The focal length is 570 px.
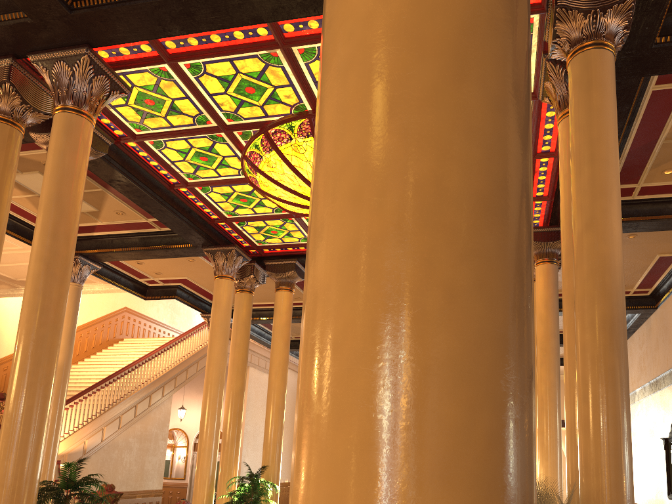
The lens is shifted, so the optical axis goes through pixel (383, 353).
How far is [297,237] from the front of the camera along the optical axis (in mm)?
10433

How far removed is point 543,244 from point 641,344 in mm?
7386

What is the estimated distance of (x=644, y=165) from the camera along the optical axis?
7.72 meters

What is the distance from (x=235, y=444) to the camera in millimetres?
10444

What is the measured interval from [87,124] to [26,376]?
2.49 meters

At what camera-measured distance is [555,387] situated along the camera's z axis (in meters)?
8.62

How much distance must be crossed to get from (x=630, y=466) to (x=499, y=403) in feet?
11.6

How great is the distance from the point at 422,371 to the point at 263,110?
682 cm

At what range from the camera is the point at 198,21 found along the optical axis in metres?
4.99

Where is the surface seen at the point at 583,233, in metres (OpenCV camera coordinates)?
(1.47, -0.88, 4.18)

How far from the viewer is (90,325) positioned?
18.5 meters

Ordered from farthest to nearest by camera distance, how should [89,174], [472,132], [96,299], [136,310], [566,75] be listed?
[136,310] → [96,299] → [89,174] → [566,75] → [472,132]

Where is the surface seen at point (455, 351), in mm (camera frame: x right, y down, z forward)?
(91, -3, 701)

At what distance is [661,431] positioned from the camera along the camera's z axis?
42.6 feet

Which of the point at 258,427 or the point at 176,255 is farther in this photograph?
the point at 258,427

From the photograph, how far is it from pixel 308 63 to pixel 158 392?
11944 mm

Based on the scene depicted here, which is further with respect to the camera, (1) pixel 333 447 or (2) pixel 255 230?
(2) pixel 255 230

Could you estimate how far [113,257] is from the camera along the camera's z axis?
10883 millimetres

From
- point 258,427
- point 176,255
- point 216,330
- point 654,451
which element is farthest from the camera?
point 258,427

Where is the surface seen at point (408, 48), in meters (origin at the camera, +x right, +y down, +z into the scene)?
(0.03, -0.42, 0.78)

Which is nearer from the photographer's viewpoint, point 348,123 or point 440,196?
point 440,196

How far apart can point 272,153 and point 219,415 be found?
4644mm

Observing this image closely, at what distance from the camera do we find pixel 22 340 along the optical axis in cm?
497
